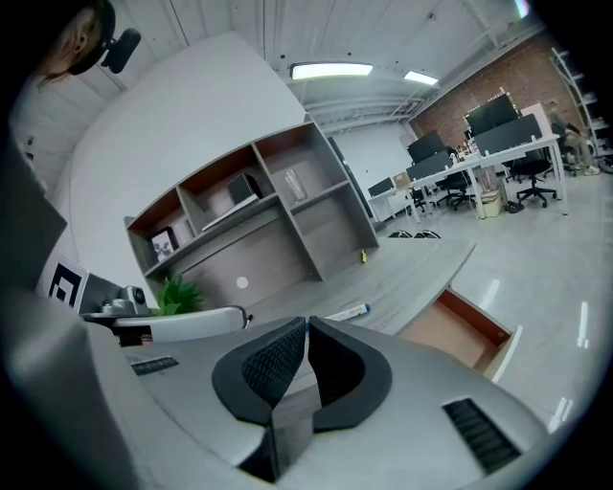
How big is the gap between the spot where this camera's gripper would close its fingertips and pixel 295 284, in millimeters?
489

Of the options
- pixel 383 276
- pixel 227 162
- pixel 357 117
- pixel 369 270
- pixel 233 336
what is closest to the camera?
pixel 233 336

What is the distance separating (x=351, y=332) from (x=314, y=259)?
0.400 meters

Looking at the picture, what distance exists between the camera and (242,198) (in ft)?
1.520

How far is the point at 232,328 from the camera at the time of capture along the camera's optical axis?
99mm

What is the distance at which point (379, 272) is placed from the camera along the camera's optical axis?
0.359m

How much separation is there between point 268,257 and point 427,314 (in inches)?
22.21

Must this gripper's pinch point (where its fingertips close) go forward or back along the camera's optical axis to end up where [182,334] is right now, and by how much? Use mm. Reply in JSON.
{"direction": "back", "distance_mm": 29}

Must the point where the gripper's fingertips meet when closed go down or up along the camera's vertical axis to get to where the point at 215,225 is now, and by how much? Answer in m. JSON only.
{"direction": "up", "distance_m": 0.113}

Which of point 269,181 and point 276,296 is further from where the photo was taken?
point 276,296

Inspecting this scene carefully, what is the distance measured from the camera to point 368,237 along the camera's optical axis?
0.560m

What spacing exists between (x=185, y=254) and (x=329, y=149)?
68.9cm

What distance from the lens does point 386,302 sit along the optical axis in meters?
0.247

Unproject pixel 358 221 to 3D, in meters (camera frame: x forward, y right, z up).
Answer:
(0.567, 0.214, 0.093)

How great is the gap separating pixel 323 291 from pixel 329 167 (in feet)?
1.562

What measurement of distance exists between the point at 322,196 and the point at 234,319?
0.495 meters

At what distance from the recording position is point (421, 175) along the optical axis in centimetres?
177.2

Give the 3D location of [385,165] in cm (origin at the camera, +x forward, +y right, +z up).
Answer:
(331.4, 212.2, 212.2)

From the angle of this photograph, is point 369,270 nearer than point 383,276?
No

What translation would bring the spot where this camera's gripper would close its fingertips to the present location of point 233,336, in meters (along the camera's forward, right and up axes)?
(-0.038, -0.034, 0.001)

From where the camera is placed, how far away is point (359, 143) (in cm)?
321.5

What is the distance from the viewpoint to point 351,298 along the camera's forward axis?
0.320 metres

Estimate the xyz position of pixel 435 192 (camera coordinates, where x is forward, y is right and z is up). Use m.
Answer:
(2.596, 2.994, 1.194)

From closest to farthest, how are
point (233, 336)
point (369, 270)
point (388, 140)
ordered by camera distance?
point (233, 336), point (369, 270), point (388, 140)

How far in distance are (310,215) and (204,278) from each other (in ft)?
1.770

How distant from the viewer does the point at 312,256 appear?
0.477m

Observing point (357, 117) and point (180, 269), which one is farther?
point (357, 117)
